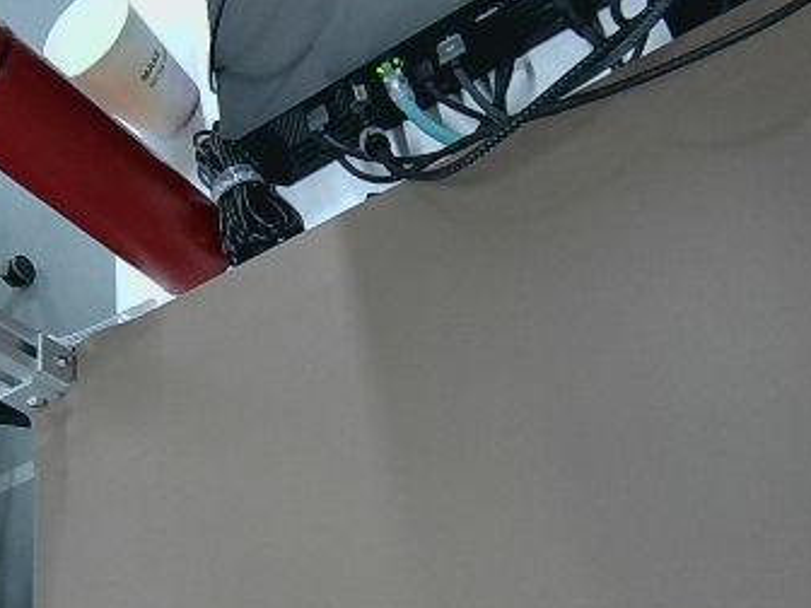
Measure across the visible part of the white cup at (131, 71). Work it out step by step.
Actual size ~ 11.0 cm
Endpoints: (67, 7), (185, 124)
Size in the image = sqrt((185 - 67)**2 + (124 - 7)**2) = 166 px
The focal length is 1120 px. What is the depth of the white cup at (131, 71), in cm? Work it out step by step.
Depth = focal length * actual size / size in the image = 1120 * 11.0 / 166 = 74.2 cm
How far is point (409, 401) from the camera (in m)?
0.520
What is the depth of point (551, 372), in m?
0.488
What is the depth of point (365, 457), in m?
0.520
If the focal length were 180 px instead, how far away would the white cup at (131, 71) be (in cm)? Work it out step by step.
Depth = focal length * actual size / size in the image = 180 * 11.0 / 166 = 11.9 cm
